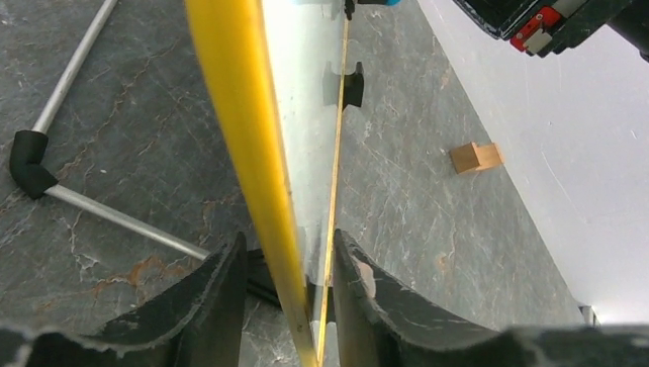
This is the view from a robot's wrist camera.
Which one is deeper in the image, point column 124, row 333 or point column 132, row 144? point column 132, row 144
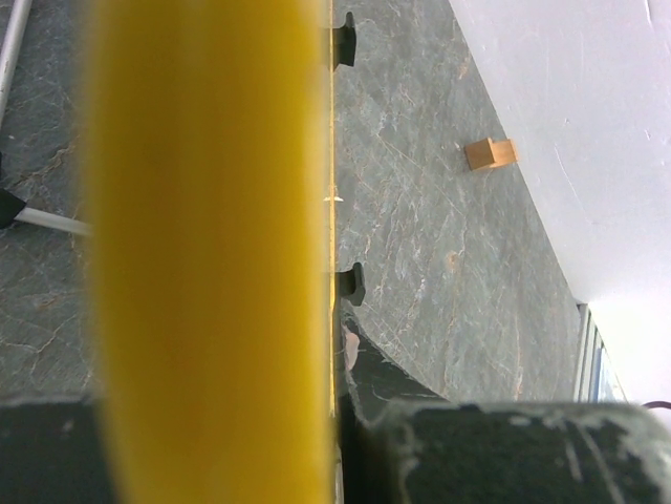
Which one is deeper in the image, point column 405, row 247 or point column 505, row 44? point column 505, row 44
